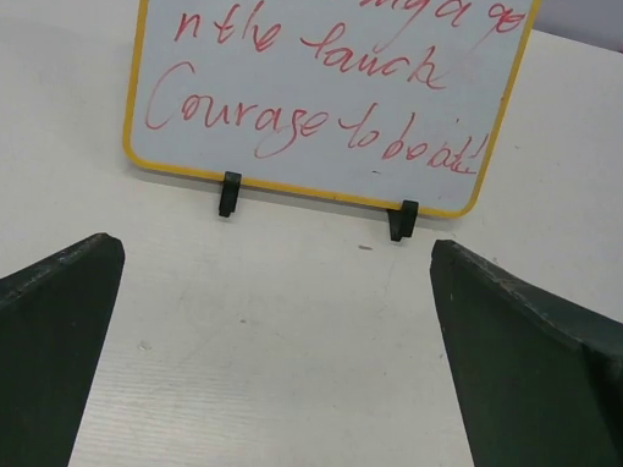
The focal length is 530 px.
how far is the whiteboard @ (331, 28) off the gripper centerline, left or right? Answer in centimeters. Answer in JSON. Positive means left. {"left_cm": -3.2}
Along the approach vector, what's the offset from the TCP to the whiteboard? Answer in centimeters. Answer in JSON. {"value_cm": 26.5}
